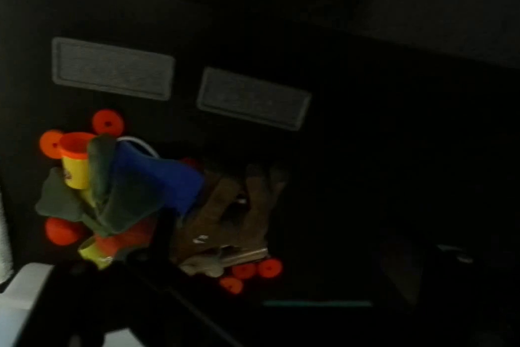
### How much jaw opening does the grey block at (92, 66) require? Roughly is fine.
Approx. 5 centimeters

